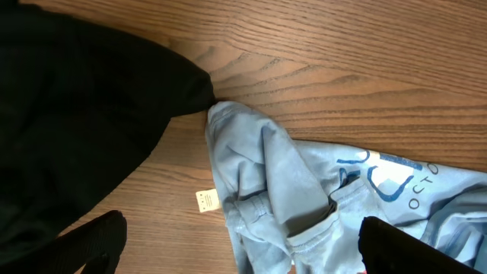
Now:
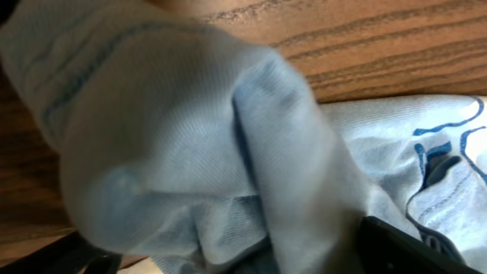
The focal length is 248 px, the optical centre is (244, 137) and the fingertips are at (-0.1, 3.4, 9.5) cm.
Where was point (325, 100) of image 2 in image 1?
[295, 138]
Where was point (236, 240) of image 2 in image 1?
[252, 180]
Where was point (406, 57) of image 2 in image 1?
[333, 127]
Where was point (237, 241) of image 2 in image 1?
[253, 181]
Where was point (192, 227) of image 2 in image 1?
[238, 169]
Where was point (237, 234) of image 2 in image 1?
[253, 178]
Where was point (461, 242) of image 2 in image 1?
[357, 218]
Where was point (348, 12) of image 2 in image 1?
[306, 109]
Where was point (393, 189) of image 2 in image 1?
[326, 184]
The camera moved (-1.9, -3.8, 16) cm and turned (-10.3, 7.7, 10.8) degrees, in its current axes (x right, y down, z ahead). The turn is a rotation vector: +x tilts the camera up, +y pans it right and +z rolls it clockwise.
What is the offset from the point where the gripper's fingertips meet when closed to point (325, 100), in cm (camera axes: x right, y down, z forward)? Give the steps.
Same point in image 1: (295, 138)
Lens distortion: small
With the camera's turn undone = (295, 138) rotated by (10.3, -7.7, -10.8) degrees = (257, 87)
Shift in x = 257 - 325 = -68 px
Pixels from centre = 257 - 244 = 13 px
Depth = (focal length * move right - pixels from centre * move ahead) / shift = (248 * (-1.9) - 13 * 16) / (-68) = (-471.2 - 208) / (-68) = -679.2 / (-68) = 10.0 cm
Right of the camera = (x - centre x) * depth / focal length = (325 - 244) * 10.0 / 248 = 3.3 cm
Down from the camera = (y - centre y) * depth / focal length = (100 - 137) * 10.0 / 248 = -1.5 cm
Offset = (right, down, depth) - fingertips = (3.3, -1.5, 10.0) - (-0.1, 3.4, 9.5) = (3.4, -4.9, 0.5) cm
Is that point where the fingertips would close? no
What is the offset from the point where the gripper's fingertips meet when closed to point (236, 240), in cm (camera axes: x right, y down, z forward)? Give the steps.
Same point in image 1: (252, 180)
Lens distortion: small
With the camera's turn undone = (252, 180) rotated by (10.3, -7.7, -10.8) degrees = (222, 136)
Shift in y = 136 - 240 = -104 px
Pixels from centre = 136 - 137 = -1 px
Depth = (focal length * move down - pixels from centre * move ahead) / shift = (248 * (-3.8) - (-1) * 16) / (-104) = (-942.4 - (-16)) / (-104) = -926.4 / (-104) = 8.9 cm
Right of the camera = (x - centre x) * depth / focal length = (236 - 244) * 8.9 / 248 = -0.3 cm
Down from the camera = (y - centre y) * depth / focal length = (240 - 137) * 8.9 / 248 = 3.7 cm
Offset = (right, down, depth) - fingertips = (-0.3, 3.7, 8.9) - (-0.1, 3.4, 9.5) = (-0.2, 0.3, -0.6) cm
Is that point where the fingertips would close? yes
